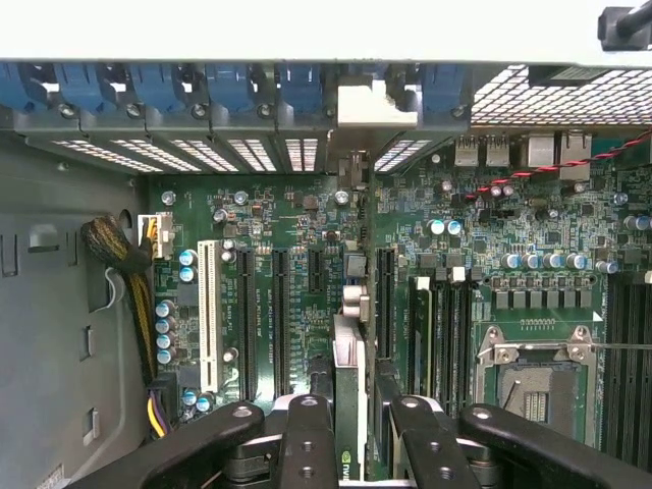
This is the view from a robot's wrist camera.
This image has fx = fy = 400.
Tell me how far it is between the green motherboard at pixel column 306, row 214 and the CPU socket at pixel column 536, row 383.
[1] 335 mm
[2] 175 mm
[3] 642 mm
2
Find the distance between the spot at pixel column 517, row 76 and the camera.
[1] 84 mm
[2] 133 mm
2
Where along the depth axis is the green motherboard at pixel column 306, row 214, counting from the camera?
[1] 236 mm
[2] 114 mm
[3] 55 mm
1
